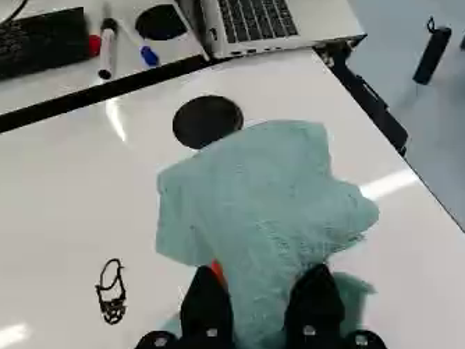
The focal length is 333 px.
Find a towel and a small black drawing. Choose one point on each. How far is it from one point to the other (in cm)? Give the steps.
Towel: at (253, 201), depth ≈ 13.7 cm
Small black drawing: at (113, 291), depth ≈ 32.1 cm
Offset in the image plane ≈ 16.4 cm
Depth offset = 32.1 − 13.7 = 18.4 cm
Total distance = √(offset in the image plane² + depth offset²) = √(16.4² + 18.4²) = 24.6 cm
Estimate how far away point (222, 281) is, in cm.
14.2
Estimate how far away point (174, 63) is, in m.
0.474
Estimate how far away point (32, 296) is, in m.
0.319
